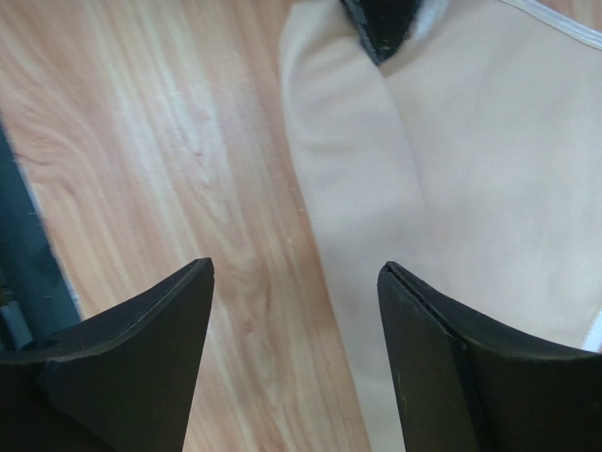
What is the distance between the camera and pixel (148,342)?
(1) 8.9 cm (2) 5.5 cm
1
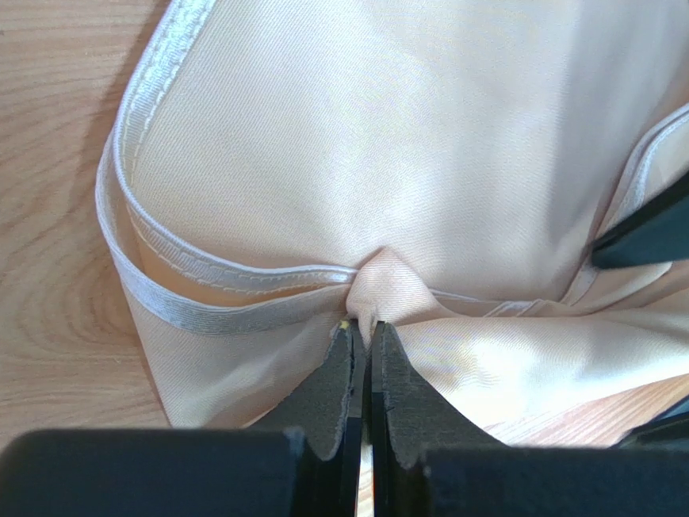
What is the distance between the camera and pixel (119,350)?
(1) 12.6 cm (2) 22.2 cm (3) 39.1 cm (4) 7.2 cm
1
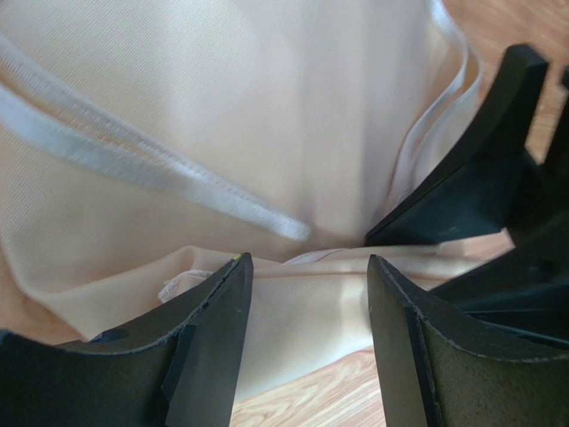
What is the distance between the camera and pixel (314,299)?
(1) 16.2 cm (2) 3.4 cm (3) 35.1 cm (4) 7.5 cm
1
